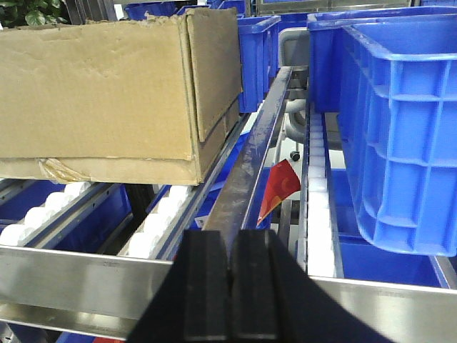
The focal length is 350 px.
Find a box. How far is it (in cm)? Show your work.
Location: (100, 100)
Opposite edges: (121, 21), (121, 181)
Apparent span = 181 − 21 = 160 px
Physical span ≈ 18.9 cm
Depth = focal length × physical span ÷ apparent span = 350 × 18.9 ÷ 160 = 41.3 cm
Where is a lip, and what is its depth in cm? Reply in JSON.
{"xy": [71, 275], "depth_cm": 30.2}
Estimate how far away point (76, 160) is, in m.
0.443
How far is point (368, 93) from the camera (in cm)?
31.2
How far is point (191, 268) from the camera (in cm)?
9.1
